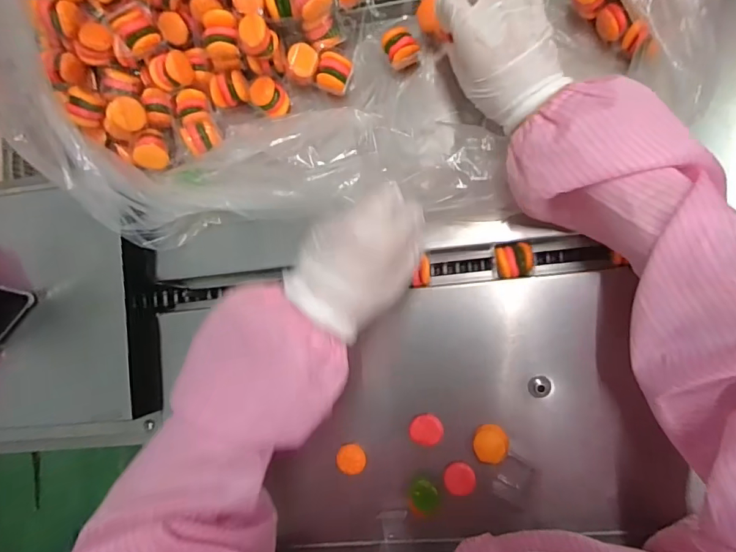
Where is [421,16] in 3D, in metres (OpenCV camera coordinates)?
(0.049, -0.231, 0.404)

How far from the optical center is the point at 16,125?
0.381 m

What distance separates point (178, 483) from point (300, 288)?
5.84 inches

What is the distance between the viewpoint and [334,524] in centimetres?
43.6

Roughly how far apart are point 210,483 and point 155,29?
39.2 centimetres

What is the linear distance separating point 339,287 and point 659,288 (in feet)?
0.696

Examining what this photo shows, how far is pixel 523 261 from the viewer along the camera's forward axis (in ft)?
1.308

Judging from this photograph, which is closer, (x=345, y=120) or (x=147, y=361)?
(x=345, y=120)

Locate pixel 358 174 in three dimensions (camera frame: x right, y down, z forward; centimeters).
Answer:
(-0.7, -8.5, 38.3)

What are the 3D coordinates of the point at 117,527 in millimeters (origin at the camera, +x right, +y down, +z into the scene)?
(-153, 155, 297)

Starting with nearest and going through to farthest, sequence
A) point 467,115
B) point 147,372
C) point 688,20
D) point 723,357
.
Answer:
point 723,357, point 688,20, point 467,115, point 147,372

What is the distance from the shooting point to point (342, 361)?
0.316 meters

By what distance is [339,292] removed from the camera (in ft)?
0.997

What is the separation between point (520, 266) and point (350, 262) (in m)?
0.176

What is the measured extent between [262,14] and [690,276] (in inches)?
16.11

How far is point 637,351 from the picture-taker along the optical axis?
0.304 meters

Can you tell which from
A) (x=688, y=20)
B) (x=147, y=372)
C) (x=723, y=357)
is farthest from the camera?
(x=147, y=372)

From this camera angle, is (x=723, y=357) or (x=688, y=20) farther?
(x=688, y=20)

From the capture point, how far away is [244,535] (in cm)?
35.8

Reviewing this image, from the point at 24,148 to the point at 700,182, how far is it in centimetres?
49.0

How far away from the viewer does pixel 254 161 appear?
0.414 m

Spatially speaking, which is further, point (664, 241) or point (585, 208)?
point (585, 208)

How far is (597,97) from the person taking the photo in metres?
0.298
